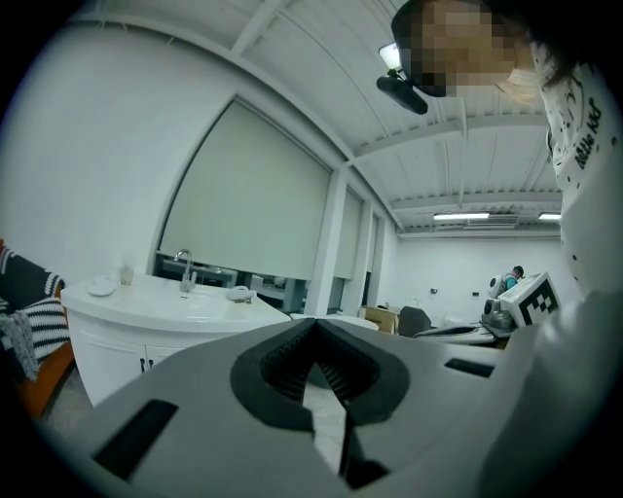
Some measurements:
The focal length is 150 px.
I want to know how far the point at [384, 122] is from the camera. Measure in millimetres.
About 1394 millimetres
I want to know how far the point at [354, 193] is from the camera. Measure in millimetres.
About 2539 millimetres
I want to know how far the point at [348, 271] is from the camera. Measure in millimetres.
About 2433 millimetres
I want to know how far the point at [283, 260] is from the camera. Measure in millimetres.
About 1508 millimetres
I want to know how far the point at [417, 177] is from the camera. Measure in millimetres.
About 2166 millimetres
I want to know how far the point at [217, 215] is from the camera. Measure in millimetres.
About 1034 millimetres
